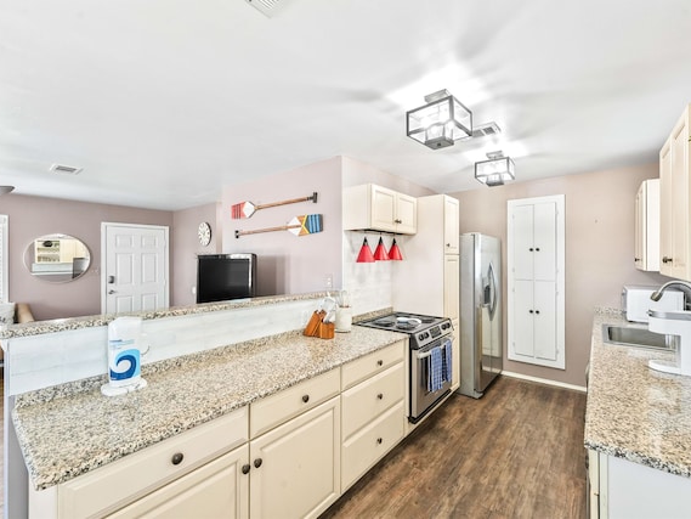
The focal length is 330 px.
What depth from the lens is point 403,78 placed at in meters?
1.74

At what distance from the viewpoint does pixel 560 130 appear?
95.0 inches

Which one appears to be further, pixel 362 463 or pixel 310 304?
pixel 310 304

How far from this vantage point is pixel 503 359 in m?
4.05

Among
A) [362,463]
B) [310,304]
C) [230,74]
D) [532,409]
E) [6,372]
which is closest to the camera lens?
[6,372]

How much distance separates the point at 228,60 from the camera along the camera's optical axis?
1.61 metres

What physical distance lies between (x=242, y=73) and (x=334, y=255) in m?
1.67

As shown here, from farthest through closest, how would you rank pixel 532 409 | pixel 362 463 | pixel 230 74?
pixel 532 409
pixel 362 463
pixel 230 74

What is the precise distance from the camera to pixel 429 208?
10.7 feet

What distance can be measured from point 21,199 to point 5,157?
229cm

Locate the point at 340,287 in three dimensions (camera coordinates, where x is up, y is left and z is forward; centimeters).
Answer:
(-25, 4, 299)

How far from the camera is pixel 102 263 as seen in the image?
5.35 m

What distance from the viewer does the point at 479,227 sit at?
423 centimetres

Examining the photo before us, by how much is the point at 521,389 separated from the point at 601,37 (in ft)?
11.2

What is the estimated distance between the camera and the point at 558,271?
369 centimetres

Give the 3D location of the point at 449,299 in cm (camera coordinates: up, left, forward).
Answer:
(-40, -106, 329)

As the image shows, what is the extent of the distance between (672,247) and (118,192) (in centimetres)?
562

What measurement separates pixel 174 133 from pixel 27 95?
0.80 metres

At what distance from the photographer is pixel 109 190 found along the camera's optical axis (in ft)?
14.4

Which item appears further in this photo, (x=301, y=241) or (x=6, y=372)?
(x=301, y=241)

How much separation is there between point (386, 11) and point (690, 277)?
164 cm

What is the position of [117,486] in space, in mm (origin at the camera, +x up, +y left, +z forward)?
(-721, 723, 1057)
